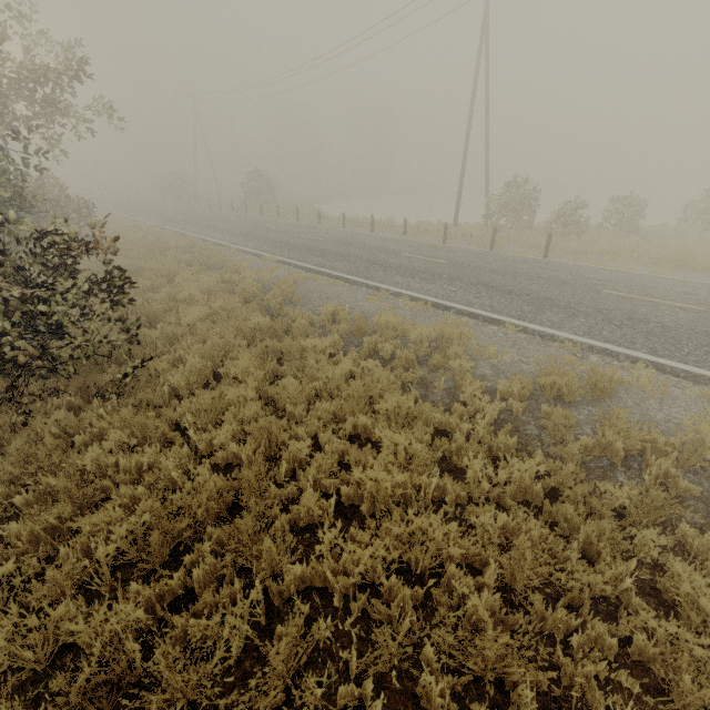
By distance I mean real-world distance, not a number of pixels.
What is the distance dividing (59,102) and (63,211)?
6.96 meters

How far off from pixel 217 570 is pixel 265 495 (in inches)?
37.2

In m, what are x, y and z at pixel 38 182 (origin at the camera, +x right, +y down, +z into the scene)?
(-14.71, -8.01, 16.48)

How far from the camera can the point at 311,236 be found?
62.4 ft

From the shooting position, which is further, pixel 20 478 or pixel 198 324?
pixel 198 324

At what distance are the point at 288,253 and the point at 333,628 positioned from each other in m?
14.6

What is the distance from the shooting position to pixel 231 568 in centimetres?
351

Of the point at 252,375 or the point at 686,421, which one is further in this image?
the point at 252,375

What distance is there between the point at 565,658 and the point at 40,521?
5.26 metres

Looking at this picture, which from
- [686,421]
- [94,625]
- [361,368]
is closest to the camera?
[94,625]

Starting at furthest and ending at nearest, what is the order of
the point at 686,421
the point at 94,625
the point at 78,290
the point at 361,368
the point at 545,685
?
1. the point at 361,368
2. the point at 78,290
3. the point at 686,421
4. the point at 94,625
5. the point at 545,685

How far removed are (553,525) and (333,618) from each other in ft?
8.80

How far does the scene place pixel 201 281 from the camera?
475 inches

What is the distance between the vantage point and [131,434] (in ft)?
17.2

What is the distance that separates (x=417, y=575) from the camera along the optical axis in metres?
3.65

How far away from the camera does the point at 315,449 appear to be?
531 cm

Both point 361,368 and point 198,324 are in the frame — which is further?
point 198,324

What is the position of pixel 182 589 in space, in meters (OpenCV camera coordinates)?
(-1.72, 2.34, 3.55)

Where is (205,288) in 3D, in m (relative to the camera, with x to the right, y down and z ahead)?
(-4.67, -2.06, 11.10)

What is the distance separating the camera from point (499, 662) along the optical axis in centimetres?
289

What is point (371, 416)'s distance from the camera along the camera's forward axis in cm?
600
